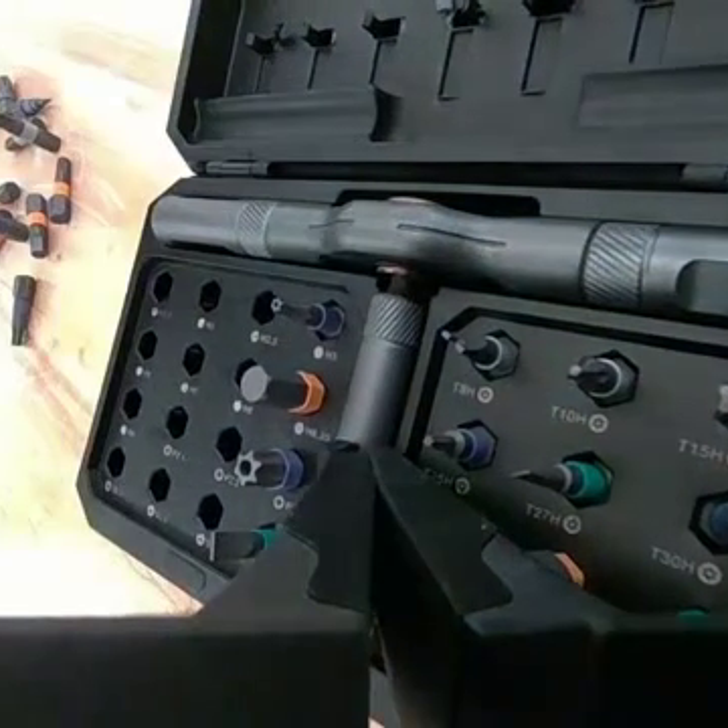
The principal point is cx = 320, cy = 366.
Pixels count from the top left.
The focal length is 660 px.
Query: What is the position of the raised lid in centimetres, measured from the camera along the axes x right, y up, z backward?
Result: (3.7, 5.6, -12.0)
Query: In centimetres, what are the coordinates of the strip in a camera-aligned frame (x right, y up, z backward) whose origin is the gripper's fingertip point?
Result: (0.1, 1.0, -0.7)
Query: Provide the 3D position vector of the long driver handle in the camera's frame, axes x right, y up, z backward, in centimetres.
Result: (4.1, 1.7, -10.0)
